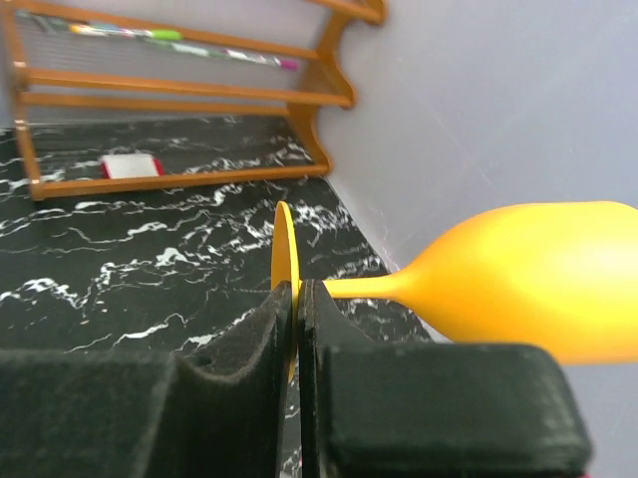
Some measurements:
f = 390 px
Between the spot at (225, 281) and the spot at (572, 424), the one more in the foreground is the spot at (572, 424).
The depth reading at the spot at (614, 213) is 6.8in.
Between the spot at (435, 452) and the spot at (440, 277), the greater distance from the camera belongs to the spot at (440, 277).
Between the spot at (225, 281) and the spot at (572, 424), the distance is 21.6in.
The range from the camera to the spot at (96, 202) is 20.9in.
